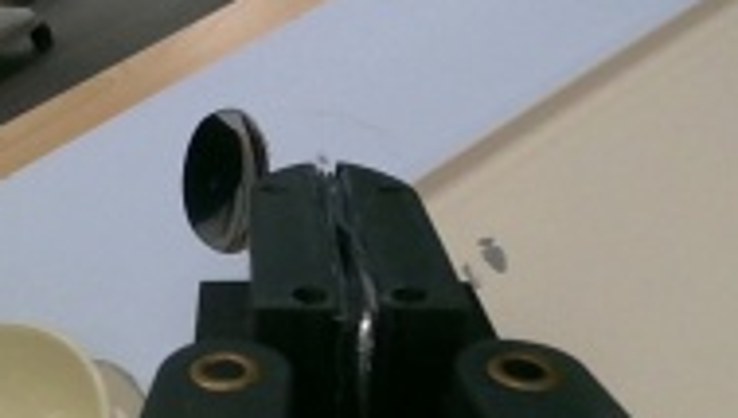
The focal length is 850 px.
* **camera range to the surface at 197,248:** 37.9 cm
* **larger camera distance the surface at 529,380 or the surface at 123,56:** The surface at 123,56
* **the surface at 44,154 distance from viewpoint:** 49.6 cm
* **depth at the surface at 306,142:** 42.5 cm
